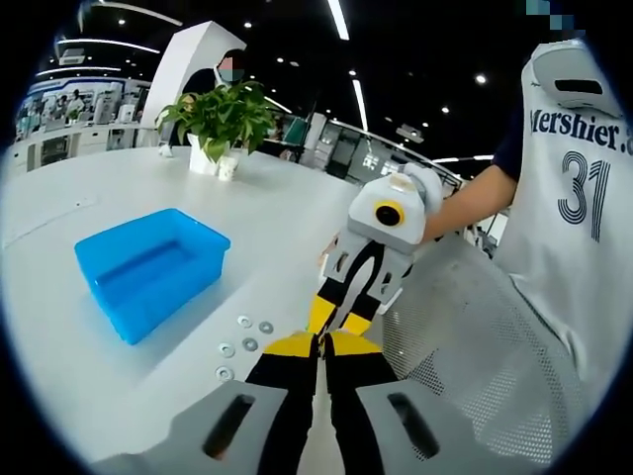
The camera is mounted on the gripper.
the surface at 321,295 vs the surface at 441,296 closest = The surface at 321,295.
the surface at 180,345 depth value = 14 cm.
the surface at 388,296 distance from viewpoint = 18 cm.
